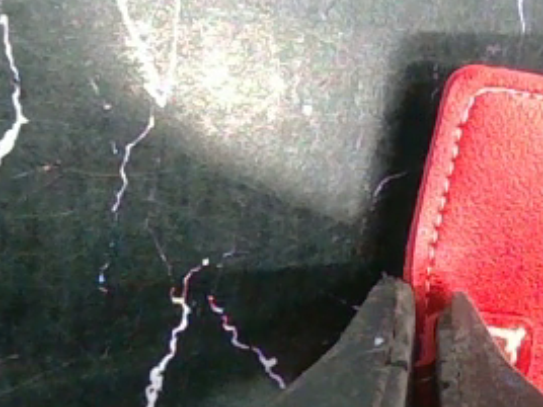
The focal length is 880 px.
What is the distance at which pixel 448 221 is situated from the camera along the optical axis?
0.141 metres

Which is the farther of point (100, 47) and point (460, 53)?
point (460, 53)

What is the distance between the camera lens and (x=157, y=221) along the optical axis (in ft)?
0.438

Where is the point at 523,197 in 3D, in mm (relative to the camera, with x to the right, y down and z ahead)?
(42, -1, 141)

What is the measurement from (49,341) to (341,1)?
0.065 m

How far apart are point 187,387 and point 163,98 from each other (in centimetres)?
4.9

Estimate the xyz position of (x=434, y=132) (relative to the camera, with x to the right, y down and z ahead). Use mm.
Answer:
(26, -11, 139)

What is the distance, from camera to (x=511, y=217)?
0.465ft

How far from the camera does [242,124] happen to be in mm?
133

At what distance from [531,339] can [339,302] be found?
3.5 cm

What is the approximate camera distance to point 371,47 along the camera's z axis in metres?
0.138

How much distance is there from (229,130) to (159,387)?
4.3 cm

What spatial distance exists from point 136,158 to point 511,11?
0.222 feet

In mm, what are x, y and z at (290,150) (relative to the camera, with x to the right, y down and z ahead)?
(4, -8, 139)

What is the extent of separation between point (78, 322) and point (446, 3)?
7.5cm

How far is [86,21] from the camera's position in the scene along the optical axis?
4.68 inches

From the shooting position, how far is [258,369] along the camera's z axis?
151 millimetres

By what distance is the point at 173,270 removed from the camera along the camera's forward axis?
13.7 cm

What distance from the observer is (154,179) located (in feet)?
0.430
